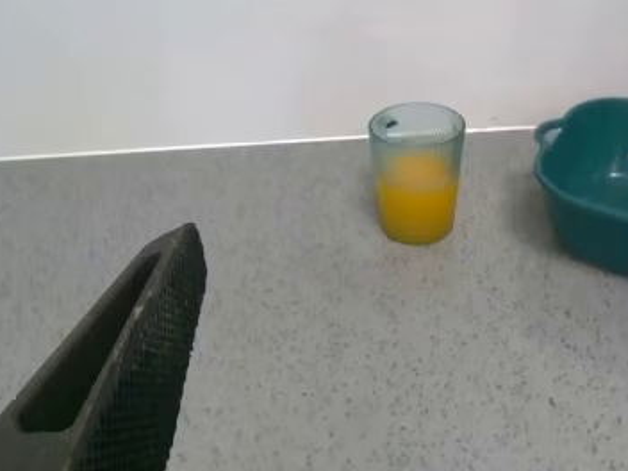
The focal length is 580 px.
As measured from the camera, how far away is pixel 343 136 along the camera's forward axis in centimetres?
71.9

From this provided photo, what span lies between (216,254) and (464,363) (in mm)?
260

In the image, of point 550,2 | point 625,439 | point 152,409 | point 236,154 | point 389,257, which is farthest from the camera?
point 236,154

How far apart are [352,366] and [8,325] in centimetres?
30.1

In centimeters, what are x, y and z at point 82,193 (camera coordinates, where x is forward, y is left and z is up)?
(67.6, 25.5, 4.6)

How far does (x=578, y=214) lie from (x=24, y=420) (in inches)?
17.15

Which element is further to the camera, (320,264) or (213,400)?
(320,264)

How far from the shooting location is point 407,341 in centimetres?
44.5

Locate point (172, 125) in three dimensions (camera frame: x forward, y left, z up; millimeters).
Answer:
(729, 169, 132)

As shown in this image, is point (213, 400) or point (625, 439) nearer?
point (625, 439)

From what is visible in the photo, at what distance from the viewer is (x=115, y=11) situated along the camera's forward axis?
65.5cm

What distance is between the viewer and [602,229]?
1.415ft

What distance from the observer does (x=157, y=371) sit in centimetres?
9.7

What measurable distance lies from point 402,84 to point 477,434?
0.434 metres

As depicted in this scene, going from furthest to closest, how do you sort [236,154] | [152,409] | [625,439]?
[236,154] > [625,439] > [152,409]

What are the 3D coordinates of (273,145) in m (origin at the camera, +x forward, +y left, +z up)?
(0.720, 0.046, 0.109)

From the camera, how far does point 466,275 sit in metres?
0.495

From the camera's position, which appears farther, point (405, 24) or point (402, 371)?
point (405, 24)

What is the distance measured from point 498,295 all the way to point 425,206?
10.2cm

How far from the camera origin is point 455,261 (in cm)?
51.2

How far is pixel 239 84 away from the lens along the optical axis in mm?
692

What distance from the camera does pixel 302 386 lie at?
42.3 cm

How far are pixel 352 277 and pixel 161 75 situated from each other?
1.157 ft
